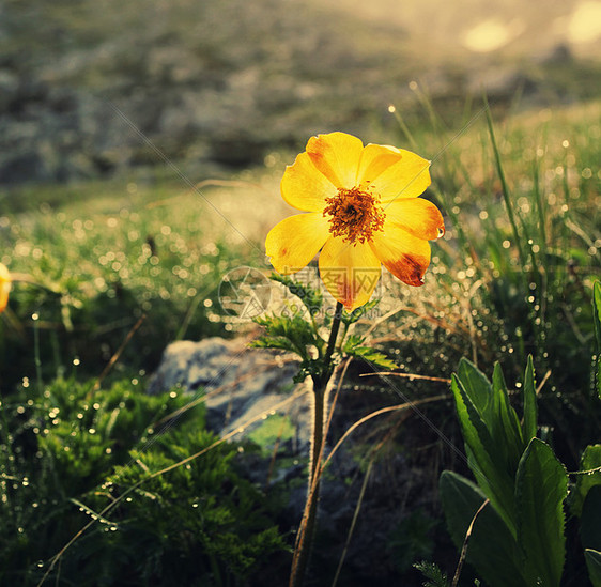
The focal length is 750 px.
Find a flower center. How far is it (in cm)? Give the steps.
Location: (354, 214)
Edge pixels: (325, 200), (382, 226)
Span in pixels = √((382 - 325)² + (226 - 200)²) = 63 px
Physical span ≈ 1.7 cm
Depth = focal length × physical span / span in pixels = 750 × 1.7 / 63 = 20.2 cm
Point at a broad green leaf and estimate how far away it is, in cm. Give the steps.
Location: (483, 456)
Edge pixels: (453, 374), (513, 533)
Span in pixels = √((513 - 453)² + (533 - 374)²) = 170 px
Physical span ≈ 5.1 cm
Depth = focal length × physical span / span in pixels = 750 × 5.1 / 170 = 22.5 cm
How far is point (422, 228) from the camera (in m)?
0.209
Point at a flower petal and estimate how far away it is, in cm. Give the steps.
Location: (349, 272)
Edge pixels: (333, 236), (363, 304)
Span in pixels = √((363 - 333)² + (304 - 236)²) = 74 px
Physical span ≈ 2.1 cm
Depth = focal length × physical span / span in pixels = 750 × 2.1 / 74 = 21.3 cm
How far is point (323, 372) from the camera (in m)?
0.216
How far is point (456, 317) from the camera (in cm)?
30.2
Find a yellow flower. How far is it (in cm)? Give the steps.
Location: (355, 216)
Edge pixels: (282, 197), (443, 227)
Span in pixels = √((443 - 282)² + (227 - 197)²) = 164 px
Physical span ≈ 4.6 cm
Depth = focal length × physical span / span in pixels = 750 × 4.6 / 164 = 21.0 cm
